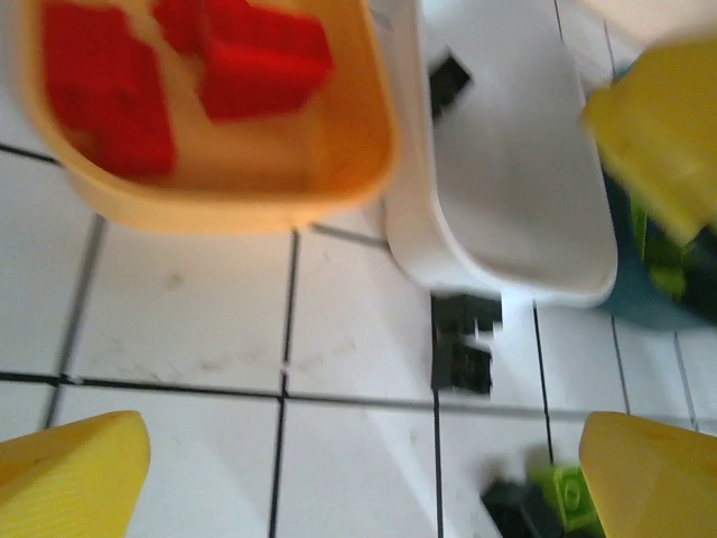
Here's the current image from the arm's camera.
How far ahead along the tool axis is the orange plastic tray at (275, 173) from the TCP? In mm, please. 193 millimetres
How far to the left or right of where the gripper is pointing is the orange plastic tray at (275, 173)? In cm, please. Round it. 5 centimetres to the left
